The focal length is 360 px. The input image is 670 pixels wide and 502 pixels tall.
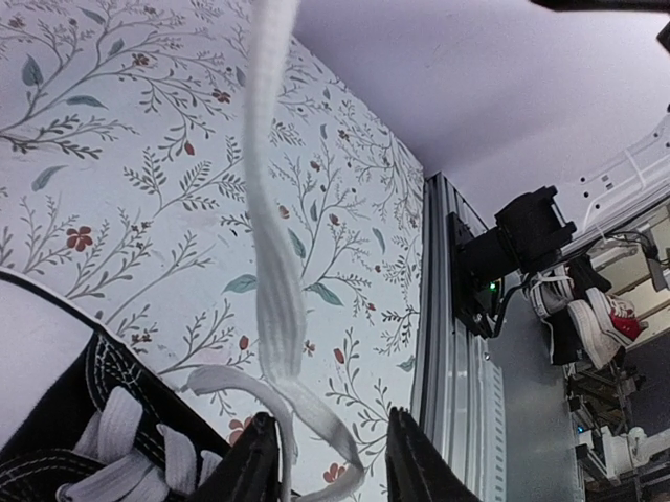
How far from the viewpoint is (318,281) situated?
246mm

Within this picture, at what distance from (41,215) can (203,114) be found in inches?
5.85

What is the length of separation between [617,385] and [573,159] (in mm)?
2998

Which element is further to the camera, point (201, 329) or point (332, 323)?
point (332, 323)

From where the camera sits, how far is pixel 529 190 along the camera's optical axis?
0.602 m

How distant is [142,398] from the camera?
10.0 centimetres

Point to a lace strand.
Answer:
[274,303]

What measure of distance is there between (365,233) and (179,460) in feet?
0.850

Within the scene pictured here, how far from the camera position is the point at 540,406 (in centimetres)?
45.0

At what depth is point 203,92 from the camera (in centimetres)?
25.6

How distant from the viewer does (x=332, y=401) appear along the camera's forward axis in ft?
0.662

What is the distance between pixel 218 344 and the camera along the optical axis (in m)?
0.170

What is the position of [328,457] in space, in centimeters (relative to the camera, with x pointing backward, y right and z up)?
(-17.8, -0.2, -11.9)

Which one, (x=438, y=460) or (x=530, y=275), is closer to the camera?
(x=438, y=460)

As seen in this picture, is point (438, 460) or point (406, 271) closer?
point (438, 460)

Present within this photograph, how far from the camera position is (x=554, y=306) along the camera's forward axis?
64.2 centimetres

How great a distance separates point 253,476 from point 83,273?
4.86 inches

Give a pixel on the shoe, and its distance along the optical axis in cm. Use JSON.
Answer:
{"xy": [63, 428], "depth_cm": 7.2}

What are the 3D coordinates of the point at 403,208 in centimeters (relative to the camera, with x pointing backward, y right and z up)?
(-40.8, 8.3, 4.4)
